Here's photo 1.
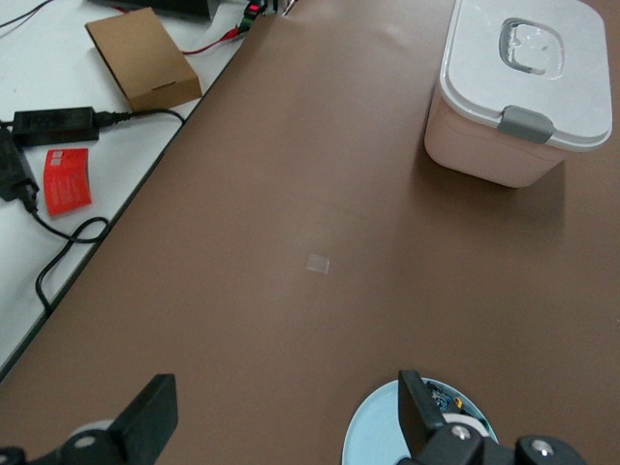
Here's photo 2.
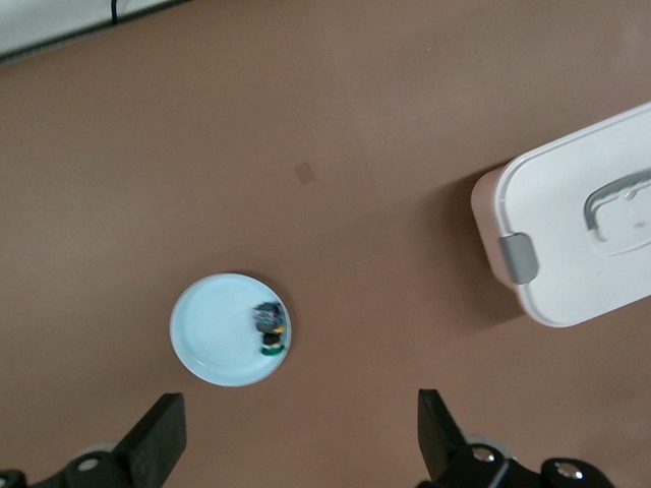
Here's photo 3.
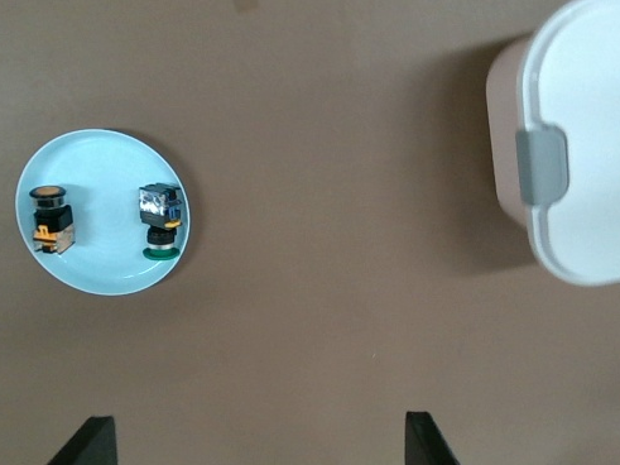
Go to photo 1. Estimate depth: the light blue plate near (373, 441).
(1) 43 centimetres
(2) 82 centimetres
1
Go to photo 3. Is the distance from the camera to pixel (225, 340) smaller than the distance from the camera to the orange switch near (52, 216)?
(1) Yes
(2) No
2
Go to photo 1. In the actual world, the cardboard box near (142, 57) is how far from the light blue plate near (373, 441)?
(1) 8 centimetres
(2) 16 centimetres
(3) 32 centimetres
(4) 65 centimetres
4
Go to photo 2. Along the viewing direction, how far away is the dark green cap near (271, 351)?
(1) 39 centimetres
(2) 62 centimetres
2
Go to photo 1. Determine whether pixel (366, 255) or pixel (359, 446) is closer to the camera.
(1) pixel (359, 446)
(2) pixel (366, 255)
1
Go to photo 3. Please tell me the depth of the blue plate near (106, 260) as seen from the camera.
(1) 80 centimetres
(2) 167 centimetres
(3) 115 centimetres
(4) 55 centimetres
4
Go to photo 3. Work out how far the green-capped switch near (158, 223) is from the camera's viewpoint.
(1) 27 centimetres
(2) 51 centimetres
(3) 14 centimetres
2
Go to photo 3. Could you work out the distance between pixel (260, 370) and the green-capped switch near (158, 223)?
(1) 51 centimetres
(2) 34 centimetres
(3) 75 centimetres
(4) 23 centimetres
4
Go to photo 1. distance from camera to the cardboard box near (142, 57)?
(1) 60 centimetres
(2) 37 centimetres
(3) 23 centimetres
1
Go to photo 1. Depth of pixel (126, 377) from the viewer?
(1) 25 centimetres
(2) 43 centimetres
2
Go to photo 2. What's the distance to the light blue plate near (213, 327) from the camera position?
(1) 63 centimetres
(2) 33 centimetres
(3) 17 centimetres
1
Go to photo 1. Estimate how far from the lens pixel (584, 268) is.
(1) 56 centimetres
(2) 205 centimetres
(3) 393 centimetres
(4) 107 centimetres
1
